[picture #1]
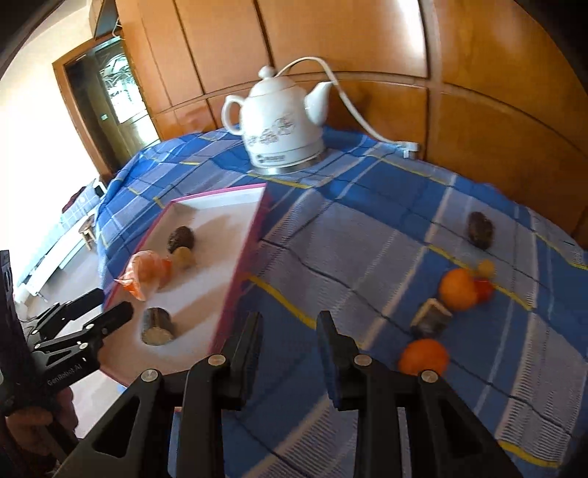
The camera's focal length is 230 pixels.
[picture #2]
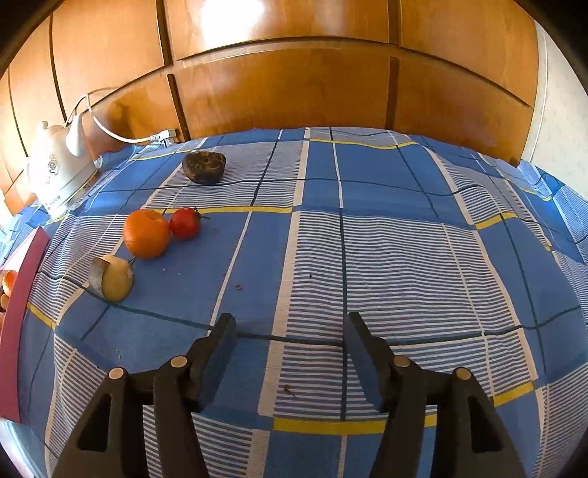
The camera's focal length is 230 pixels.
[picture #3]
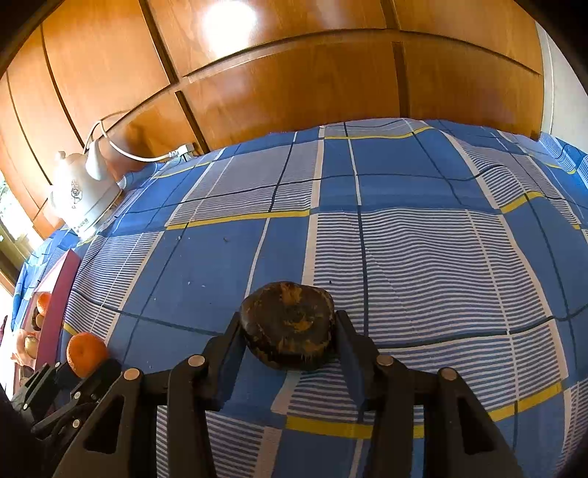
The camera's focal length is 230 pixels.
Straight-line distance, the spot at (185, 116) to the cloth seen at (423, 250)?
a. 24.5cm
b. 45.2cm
b
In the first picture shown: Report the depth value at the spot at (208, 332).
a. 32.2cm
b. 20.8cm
b
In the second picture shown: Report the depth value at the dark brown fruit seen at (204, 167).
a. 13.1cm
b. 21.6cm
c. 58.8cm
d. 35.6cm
b
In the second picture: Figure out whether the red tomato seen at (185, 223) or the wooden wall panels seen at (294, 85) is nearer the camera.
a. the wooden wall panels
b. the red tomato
b
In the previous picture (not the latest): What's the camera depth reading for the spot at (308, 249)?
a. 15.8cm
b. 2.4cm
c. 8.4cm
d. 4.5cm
a
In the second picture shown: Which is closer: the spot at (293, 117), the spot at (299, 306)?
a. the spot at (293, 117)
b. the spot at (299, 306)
b
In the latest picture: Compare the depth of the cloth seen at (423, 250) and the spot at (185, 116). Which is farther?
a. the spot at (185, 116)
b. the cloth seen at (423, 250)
a
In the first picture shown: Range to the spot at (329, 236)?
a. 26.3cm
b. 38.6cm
a
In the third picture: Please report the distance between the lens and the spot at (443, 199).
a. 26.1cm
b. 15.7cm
b
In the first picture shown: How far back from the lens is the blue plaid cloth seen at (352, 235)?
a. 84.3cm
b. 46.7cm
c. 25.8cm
c
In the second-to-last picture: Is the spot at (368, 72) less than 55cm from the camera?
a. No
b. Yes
b
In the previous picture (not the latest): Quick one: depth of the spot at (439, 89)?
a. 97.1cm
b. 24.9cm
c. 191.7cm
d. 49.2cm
b
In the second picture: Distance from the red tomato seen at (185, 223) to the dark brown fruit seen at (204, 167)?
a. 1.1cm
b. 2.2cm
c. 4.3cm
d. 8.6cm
d
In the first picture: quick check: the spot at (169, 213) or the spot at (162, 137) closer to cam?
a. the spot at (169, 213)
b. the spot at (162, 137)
a
